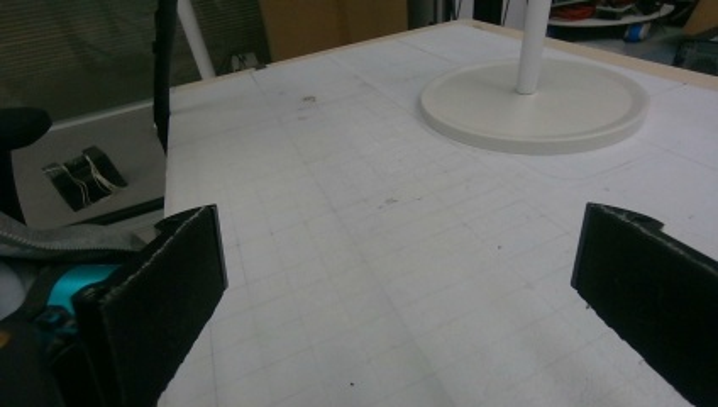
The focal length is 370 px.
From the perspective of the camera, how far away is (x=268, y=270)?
8.98 inches

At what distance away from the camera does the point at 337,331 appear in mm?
188

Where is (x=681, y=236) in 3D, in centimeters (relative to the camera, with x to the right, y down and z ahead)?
(18.5, 1.9, 20.9)

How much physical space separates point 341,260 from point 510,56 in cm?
40.9

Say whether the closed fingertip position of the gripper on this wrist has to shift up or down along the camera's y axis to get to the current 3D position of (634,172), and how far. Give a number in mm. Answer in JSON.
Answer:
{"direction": "up", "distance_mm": 29}

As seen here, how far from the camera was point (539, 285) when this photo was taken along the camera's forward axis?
0.639 feet

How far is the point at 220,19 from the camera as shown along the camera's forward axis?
2.35 meters

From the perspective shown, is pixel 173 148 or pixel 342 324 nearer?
pixel 342 324

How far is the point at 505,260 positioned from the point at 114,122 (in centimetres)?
277.7

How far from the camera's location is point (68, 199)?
1.55 m

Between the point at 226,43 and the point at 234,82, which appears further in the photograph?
the point at 226,43

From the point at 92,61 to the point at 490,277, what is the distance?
3.01 meters

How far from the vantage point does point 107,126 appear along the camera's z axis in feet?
7.64

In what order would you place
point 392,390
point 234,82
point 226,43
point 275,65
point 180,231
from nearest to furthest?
point 180,231, point 392,390, point 234,82, point 275,65, point 226,43

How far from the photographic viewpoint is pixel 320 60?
58.3 centimetres

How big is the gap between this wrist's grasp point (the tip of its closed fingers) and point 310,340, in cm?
10.2

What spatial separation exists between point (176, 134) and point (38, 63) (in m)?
2.70

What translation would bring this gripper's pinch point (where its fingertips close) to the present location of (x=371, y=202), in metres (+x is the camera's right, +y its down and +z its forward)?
(0.001, -0.007, 0.159)

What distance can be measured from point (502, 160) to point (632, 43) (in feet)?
10.40

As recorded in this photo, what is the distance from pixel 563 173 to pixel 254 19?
8.460 ft

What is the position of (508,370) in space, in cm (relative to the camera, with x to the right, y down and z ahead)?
(6.6, 7.4, 16.1)

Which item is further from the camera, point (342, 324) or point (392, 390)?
point (342, 324)

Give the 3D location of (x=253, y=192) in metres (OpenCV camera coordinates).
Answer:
(-0.086, -0.009, 0.302)

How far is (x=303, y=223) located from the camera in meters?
0.26

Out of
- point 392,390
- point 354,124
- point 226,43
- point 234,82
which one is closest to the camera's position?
point 392,390

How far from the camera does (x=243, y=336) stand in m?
0.19

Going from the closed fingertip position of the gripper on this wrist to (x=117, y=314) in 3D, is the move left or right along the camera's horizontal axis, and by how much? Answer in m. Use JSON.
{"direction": "left", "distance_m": 0.045}
